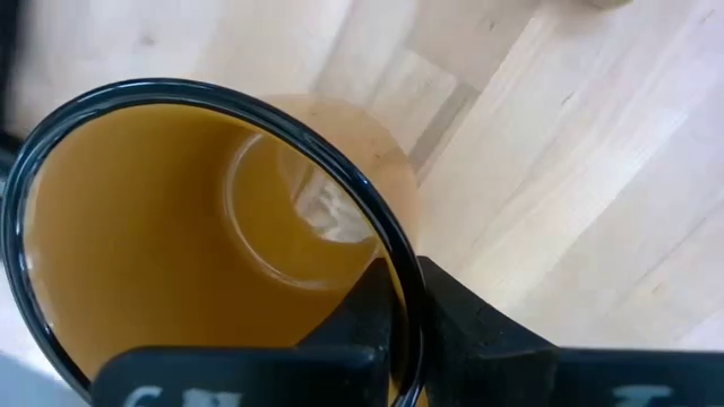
- 3D distance between the spot at (370, 87) and the spot at (285, 201): 71 mm.
- the spot at (398, 48) depth value: 177 mm.
- the spot at (574, 48) distance from lens: 169 mm.
- depth at the spot at (370, 87): 185 mm.
- range to the spot at (630, 43): 166 mm.
- depth at the spot at (296, 31): 179 mm.
- the spot at (406, 25) camera distance: 173 mm.
- distance camera to the spot at (285, 201): 181 mm.
